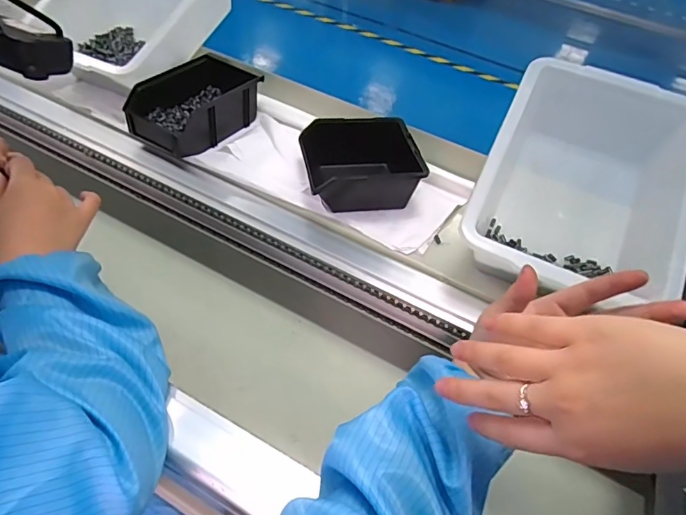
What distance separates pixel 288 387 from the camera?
1.821 feet

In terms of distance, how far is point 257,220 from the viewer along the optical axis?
0.57 meters

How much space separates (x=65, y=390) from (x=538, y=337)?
293mm

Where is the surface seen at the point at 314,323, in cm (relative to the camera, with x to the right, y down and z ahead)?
(-3.6, 8.2, 60.8)

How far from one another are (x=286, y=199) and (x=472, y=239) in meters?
0.23

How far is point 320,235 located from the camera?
21.96 inches

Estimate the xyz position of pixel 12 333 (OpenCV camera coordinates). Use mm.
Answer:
(-252, 58, 371)

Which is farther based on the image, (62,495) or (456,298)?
(456,298)

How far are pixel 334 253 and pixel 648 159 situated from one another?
1.275 ft

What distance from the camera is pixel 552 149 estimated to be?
2.069ft

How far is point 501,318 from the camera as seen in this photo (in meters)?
0.27

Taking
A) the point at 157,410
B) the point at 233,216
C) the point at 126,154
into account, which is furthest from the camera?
the point at 126,154

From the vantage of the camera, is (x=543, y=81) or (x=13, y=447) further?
(x=543, y=81)

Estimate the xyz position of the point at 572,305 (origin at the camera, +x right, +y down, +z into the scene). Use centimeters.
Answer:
(16.6, 3.5, 35.2)

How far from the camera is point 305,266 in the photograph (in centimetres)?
55.3

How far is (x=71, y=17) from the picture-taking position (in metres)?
0.72

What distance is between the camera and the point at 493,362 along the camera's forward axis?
27.0 cm

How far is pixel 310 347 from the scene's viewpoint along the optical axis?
0.59 metres

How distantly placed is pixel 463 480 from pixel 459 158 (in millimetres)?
436

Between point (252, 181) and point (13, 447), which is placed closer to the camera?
point (13, 447)

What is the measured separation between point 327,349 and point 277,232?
0.15 m

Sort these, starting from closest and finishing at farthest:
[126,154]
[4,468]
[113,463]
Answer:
1. [4,468]
2. [113,463]
3. [126,154]

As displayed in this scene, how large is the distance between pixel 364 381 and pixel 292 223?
20.5 cm
